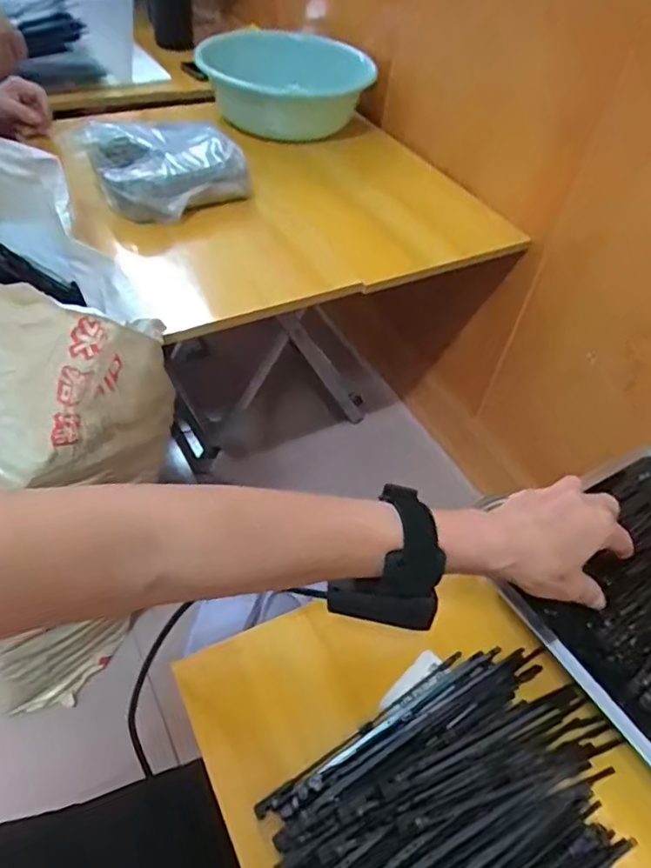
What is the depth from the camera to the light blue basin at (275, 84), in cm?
113.6
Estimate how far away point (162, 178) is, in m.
0.86
